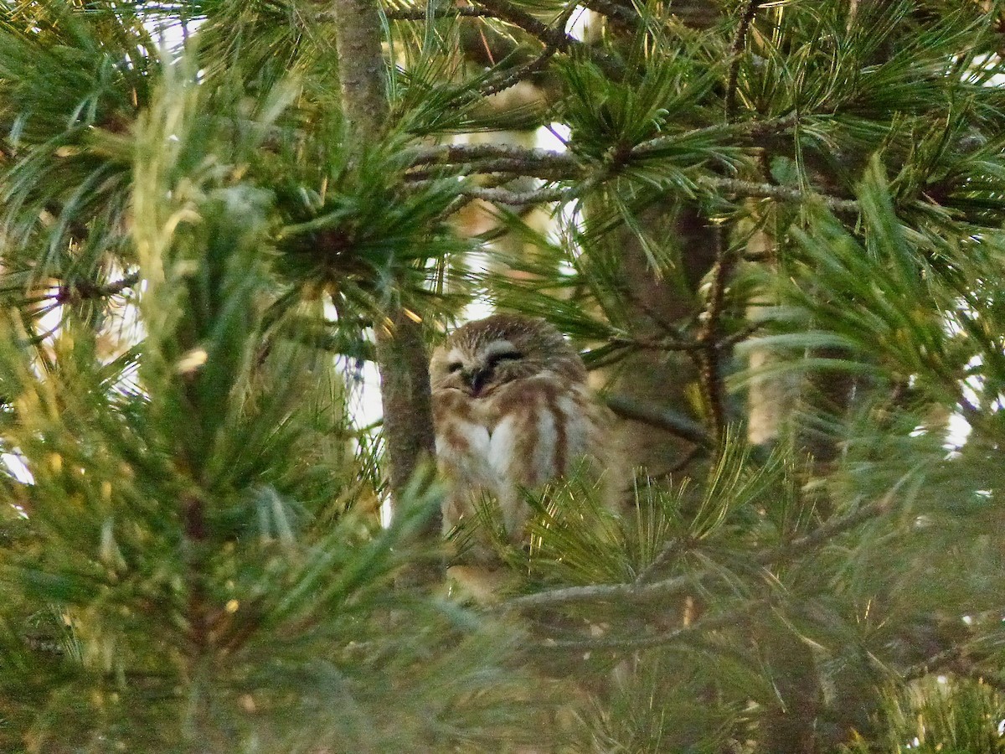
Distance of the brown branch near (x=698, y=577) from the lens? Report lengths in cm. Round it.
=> 102
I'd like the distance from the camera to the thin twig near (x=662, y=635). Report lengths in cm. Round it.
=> 109
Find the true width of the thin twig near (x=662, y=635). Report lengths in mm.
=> 7
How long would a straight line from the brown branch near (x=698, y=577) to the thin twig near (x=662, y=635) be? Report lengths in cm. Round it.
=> 8
